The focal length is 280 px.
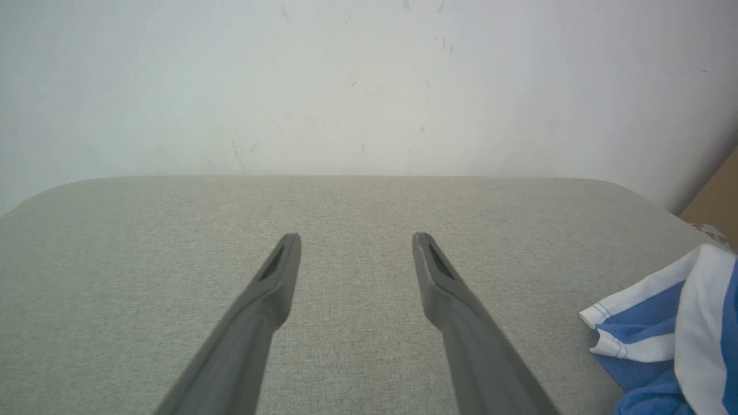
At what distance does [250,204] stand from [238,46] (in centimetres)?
30.3

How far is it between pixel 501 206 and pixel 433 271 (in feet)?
1.24

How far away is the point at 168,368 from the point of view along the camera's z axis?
203mm

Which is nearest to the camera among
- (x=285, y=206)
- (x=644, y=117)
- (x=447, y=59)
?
(x=285, y=206)

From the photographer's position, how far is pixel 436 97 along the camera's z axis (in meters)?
0.57

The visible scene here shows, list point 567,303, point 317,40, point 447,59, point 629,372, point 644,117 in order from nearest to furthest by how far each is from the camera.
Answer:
point 629,372 < point 567,303 < point 317,40 < point 447,59 < point 644,117

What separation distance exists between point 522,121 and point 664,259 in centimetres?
38.8

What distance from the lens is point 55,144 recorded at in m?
0.53

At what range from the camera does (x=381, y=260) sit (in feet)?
0.98

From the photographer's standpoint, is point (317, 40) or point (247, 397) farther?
point (317, 40)

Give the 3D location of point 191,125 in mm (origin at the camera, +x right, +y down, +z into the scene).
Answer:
(-346, -189, 544)

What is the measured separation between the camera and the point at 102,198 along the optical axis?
0.38 m

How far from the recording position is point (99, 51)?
0.45m

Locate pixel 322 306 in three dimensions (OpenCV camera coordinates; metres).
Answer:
(-0.041, 0.075, 0.250)

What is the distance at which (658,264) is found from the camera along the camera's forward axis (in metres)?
0.34

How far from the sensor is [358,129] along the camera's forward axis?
0.59 m

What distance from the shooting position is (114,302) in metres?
0.24

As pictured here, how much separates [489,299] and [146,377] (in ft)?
0.94

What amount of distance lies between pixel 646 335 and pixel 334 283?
26.1cm

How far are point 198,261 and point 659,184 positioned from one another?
3.810 ft

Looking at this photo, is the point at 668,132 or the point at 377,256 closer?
the point at 377,256

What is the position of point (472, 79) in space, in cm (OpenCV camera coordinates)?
(20.5, -28.3, 55.7)

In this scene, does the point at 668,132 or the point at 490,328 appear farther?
the point at 668,132
